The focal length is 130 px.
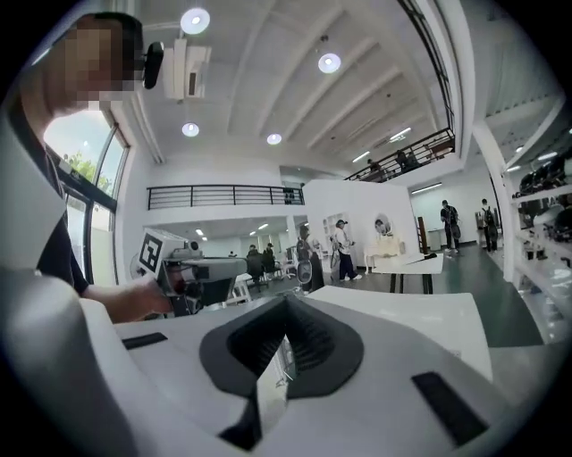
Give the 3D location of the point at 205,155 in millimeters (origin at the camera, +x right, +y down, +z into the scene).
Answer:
(-3144, -2834, 4290)

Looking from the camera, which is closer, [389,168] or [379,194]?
[379,194]

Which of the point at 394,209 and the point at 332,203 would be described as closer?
the point at 394,209

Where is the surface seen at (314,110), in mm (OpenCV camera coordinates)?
(1085, -4900, 4380)

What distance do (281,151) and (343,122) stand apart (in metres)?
3.201

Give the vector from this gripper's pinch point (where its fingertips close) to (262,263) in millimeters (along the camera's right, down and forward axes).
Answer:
(-761, 982, 3884)

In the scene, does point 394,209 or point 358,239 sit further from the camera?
point 358,239

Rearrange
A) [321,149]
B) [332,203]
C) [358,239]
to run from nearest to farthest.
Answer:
[358,239] → [332,203] → [321,149]

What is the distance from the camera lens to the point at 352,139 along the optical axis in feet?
19.261

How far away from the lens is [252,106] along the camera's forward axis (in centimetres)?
375.1

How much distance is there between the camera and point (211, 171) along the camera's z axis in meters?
4.384

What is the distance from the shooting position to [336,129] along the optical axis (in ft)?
17.402

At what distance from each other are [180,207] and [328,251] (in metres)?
5.285

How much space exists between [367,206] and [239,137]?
572.0 cm

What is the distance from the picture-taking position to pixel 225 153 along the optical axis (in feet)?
15.372

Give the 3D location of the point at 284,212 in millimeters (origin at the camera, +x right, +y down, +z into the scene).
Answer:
(-118, -693, 5441)

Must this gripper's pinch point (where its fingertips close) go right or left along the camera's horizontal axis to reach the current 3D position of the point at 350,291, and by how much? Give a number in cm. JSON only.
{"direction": "right", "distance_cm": 20.0}

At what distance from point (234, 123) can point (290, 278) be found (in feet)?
20.418

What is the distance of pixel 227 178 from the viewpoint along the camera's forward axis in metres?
4.660

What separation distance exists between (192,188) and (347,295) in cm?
527.9

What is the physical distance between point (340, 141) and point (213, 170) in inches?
248.87

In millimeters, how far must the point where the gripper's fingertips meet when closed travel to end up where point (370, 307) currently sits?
274

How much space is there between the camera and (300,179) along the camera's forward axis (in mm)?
7079

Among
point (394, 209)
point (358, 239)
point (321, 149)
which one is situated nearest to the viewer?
point (394, 209)

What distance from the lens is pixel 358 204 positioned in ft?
12.135

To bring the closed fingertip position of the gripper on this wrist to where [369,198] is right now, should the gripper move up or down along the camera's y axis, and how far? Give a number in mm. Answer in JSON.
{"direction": "up", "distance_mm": 934}

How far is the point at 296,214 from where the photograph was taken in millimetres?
5689
